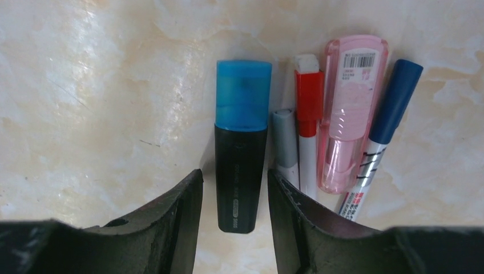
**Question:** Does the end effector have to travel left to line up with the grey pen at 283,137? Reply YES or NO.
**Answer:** NO

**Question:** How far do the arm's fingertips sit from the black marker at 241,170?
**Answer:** 18 millimetres

